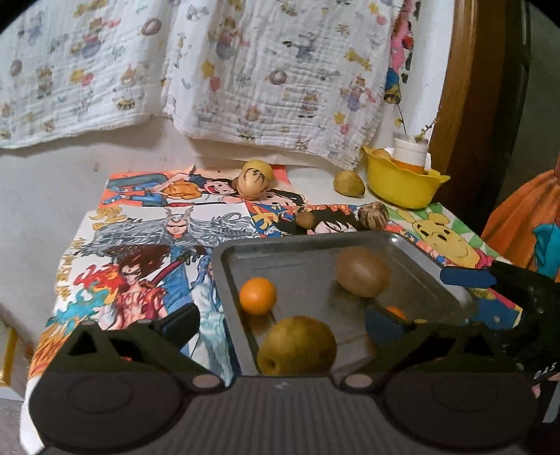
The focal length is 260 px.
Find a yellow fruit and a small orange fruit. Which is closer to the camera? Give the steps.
Yellow fruit: pixel (255, 163), depth ~ 47.6 cm
Small orange fruit: pixel (257, 294), depth ~ 22.3 cm
Comparison: 22.3 < 47.6
Closer: small orange fruit
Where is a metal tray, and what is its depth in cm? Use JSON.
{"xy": [298, 264], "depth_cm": 31.1}
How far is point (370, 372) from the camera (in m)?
0.06
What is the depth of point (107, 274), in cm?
21.8
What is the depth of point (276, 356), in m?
0.15
